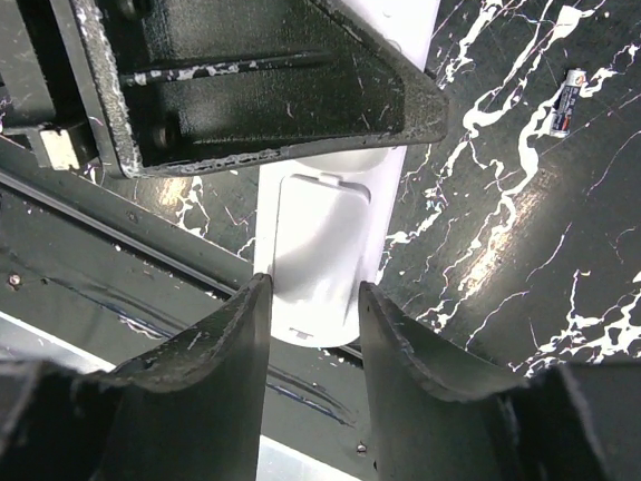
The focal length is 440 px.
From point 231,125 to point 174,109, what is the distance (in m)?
0.015

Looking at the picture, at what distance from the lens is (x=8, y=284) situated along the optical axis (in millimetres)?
385

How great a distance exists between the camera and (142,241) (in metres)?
0.366

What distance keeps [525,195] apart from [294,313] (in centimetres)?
23.1

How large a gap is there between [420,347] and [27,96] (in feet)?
0.334

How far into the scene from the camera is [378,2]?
0.351 feet

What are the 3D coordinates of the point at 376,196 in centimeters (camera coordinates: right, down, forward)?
(1.7, -1.4, 13.4)

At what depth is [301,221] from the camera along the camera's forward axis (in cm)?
13.6

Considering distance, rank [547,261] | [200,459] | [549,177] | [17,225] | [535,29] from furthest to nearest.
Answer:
[17,225], [547,261], [549,177], [535,29], [200,459]

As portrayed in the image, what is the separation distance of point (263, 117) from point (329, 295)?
64mm

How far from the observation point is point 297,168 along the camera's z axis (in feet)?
0.428

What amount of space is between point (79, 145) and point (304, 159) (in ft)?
0.192

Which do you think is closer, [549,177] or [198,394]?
[198,394]

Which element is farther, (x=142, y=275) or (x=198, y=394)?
(x=142, y=275)

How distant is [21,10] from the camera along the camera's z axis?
88mm

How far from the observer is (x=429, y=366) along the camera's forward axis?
77mm

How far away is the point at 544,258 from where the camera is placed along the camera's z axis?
1.080 ft

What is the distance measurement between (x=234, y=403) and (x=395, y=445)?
1.33 inches

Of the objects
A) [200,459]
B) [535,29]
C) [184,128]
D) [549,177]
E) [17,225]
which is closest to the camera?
[200,459]

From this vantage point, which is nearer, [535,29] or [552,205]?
[535,29]

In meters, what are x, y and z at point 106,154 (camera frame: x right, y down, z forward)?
(-0.051, -0.020, 0.102)

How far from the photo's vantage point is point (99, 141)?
0.101 m

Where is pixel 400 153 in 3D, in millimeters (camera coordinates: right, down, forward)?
(24, -27, 132)
